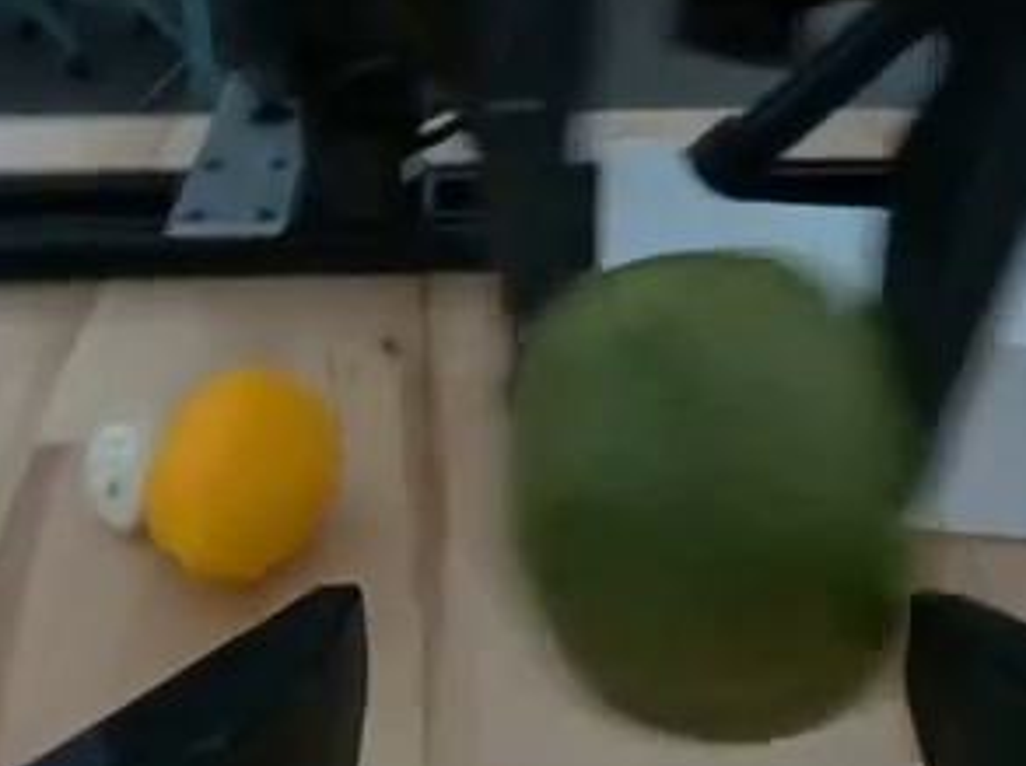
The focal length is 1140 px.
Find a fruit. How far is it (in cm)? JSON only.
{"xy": [719, 494], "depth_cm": 9.7}
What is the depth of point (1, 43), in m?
2.794
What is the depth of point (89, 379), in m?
0.438
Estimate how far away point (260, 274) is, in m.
0.500
